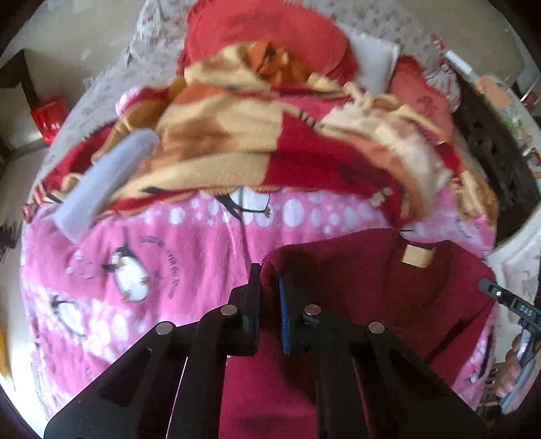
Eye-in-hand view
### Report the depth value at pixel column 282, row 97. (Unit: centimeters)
25.2 cm

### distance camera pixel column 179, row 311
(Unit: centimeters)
13.7 cm

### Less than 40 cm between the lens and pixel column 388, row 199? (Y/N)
Y

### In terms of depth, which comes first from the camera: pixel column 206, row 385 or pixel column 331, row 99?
pixel column 206, row 385

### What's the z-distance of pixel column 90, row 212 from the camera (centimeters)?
13.9 cm

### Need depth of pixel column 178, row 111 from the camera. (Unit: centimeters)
21.0 cm

